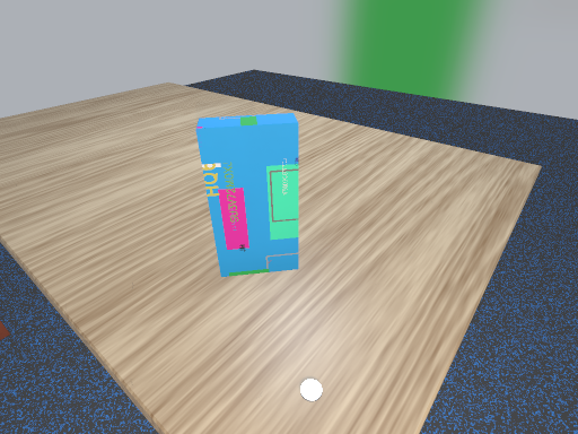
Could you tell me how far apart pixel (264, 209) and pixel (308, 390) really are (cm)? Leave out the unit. 17
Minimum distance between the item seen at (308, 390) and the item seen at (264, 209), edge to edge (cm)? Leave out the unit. 14
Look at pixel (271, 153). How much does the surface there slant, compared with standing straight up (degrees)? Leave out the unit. 0
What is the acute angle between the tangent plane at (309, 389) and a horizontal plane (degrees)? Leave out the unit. 0
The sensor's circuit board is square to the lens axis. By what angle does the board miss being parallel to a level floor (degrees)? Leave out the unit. 56
